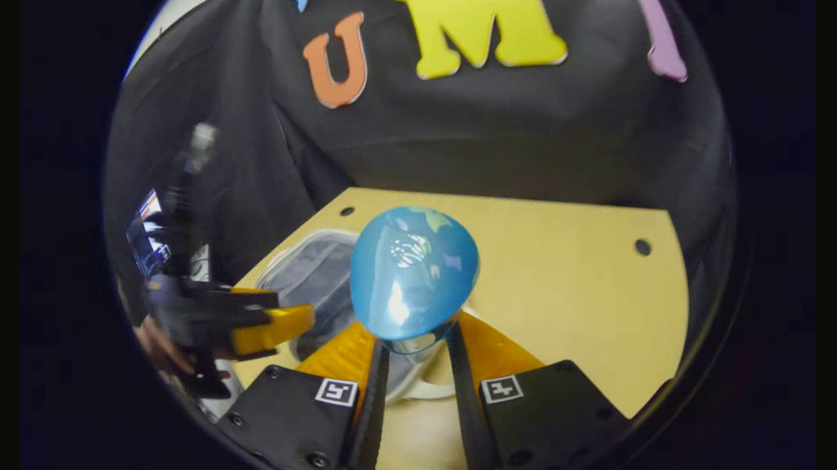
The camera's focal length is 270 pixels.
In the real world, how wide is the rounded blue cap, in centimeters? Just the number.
4.5

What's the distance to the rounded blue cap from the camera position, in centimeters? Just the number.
8.8

